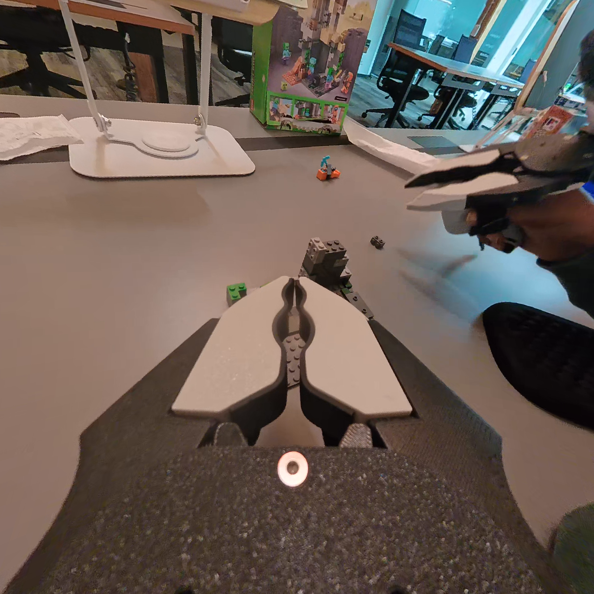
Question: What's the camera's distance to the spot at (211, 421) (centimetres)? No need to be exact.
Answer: About 6 centimetres.

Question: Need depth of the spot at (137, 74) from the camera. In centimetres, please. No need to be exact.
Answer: Looks like 185 centimetres.

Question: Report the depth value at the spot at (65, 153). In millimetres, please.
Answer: Depth: 305 millimetres.

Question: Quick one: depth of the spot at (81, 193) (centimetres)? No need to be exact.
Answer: It's roughly 27 centimetres from the lens.

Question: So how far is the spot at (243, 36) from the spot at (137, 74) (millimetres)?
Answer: Close to 867 millimetres.

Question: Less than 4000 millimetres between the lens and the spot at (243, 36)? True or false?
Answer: true

